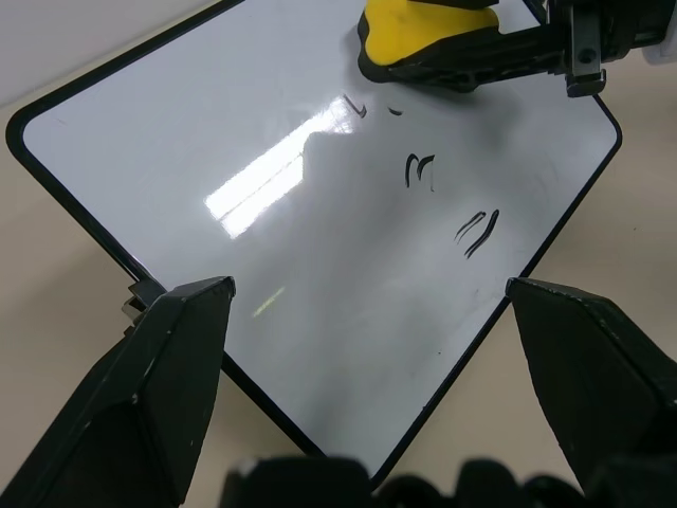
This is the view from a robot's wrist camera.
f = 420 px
The short tick at <361, 111>: less than 8 cm from camera? Write 1 for yes and 0 for no.
0
Compared with pixel <406, 368>, is pixel <575, 205> closer to the camera? Write 1 for yes and 0 for no.
0
How far is pixel <112, 139> to the short tick at <361, 111>?
10.3 cm
